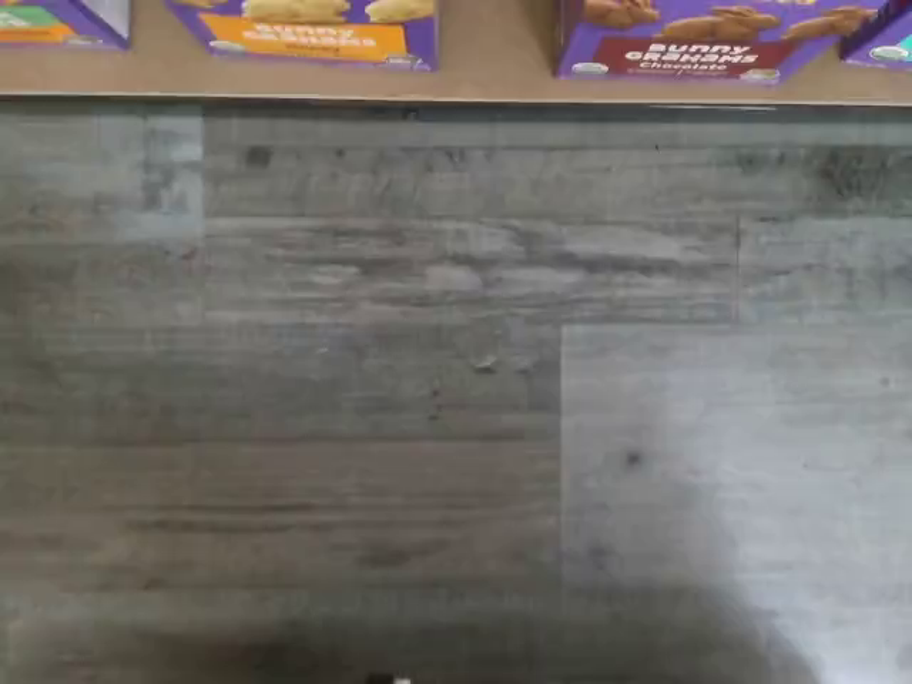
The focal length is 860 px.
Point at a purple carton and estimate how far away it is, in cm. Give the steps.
Position in the image: (391, 34)
Endpoints: (195, 35), (436, 35)
Span in pixels = 436 - 195 = 241 px
Actual span ≈ 13.6 cm
Distance from the camera = focal length · actual span / span in pixels = 860 · 13.6 / 241 = 48.5 cm
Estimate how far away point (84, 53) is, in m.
0.519
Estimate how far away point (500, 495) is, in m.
0.608
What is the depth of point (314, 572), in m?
0.606
